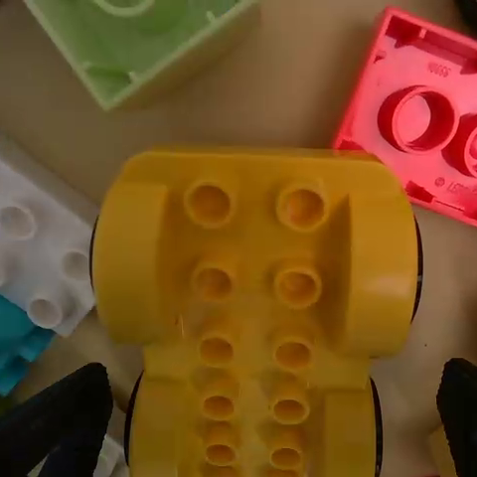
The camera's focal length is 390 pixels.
With pixel rows counted downward from the top edge, which has the smaller row number, the green brick at (137, 45) or the white brick at (17, 214)?
the green brick
Is it wrong to say the white brick at (17, 214) isn't to the right of the green brick at (137, 45)?
no
If the gripper swept sideways toward the white brick at (17, 214), which of its sides, left or right, would the gripper reach first, as seen from the camera?
right
If this photo were rotated 180 degrees, which would then sit nearer the top edge, the white brick at (17, 214) or the green brick at (137, 45)?
the white brick
